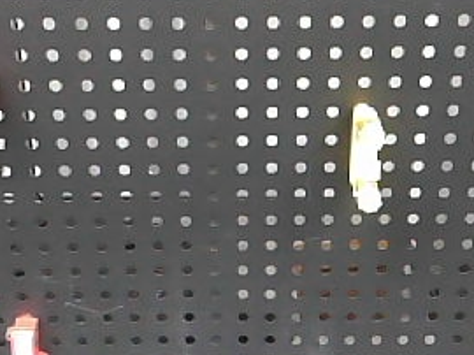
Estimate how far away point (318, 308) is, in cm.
50.1
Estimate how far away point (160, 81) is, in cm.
44.0
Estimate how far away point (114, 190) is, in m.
0.468
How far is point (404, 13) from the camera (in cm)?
42.7
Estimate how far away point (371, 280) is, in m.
0.494
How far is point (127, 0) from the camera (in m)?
0.422
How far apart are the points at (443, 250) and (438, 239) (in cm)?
0.8
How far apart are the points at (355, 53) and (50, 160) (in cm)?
16.9
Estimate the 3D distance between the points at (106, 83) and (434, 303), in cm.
22.2
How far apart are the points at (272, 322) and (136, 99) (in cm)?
15.4
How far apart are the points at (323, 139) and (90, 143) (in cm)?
12.3
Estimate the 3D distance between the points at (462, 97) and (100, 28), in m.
0.188
